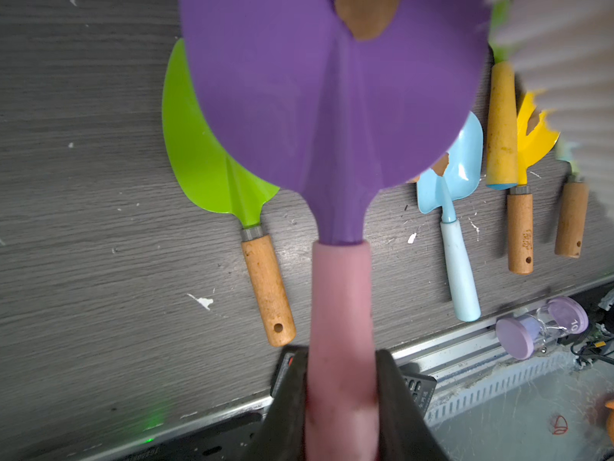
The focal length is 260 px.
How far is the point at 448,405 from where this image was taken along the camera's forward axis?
31.7 cm

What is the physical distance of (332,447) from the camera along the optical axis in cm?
7.0

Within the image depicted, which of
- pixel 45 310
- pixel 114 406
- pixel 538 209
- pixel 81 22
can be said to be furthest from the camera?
pixel 538 209

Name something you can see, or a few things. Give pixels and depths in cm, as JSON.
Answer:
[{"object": "purple trowel", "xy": [321, 100], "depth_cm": 6.6}]

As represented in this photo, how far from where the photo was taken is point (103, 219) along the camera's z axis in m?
0.18

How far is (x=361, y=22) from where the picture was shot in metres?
0.06

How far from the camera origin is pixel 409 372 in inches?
10.66

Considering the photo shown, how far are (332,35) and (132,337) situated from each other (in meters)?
0.23

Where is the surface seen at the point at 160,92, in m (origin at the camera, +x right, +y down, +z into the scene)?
(-0.090, -0.081, 0.170)

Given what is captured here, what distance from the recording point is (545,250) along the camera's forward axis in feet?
0.94

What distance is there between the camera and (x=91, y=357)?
0.21 metres

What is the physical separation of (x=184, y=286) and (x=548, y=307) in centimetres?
42.0

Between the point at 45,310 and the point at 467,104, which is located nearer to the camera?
the point at 467,104

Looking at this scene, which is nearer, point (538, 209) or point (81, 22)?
point (81, 22)

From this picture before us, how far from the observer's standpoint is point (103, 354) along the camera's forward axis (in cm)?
21.0

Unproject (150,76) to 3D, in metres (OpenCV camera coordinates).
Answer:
(-0.094, -0.088, 0.166)

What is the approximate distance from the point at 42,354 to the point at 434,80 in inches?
10.95

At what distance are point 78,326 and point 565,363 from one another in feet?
1.94
